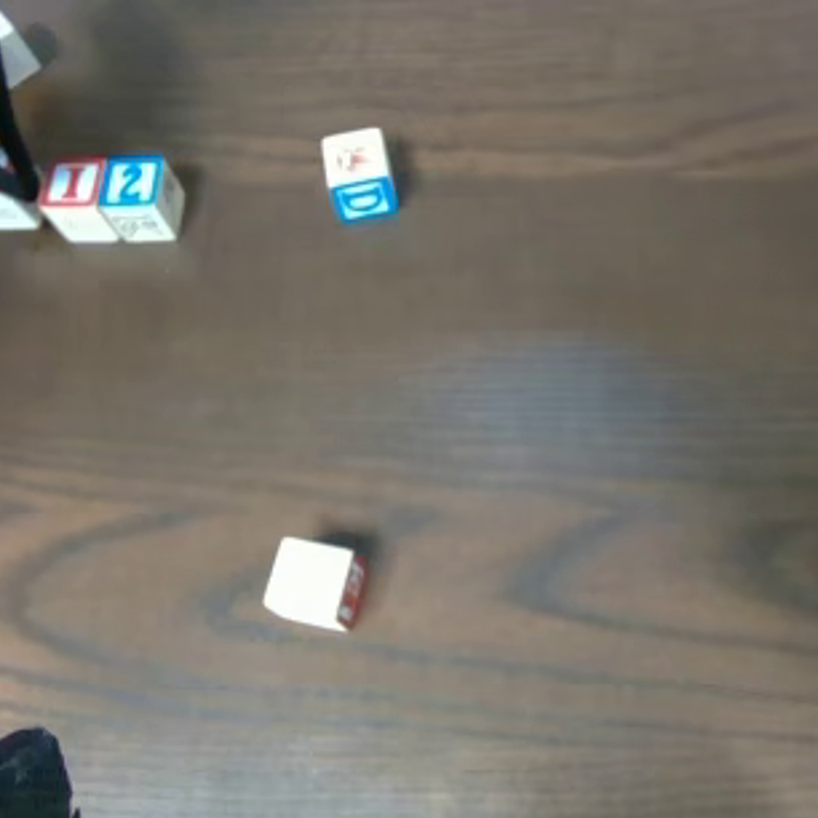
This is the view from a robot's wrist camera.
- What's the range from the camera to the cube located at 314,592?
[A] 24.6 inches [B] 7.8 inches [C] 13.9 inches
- C
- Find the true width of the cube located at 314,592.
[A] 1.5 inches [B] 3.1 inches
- A
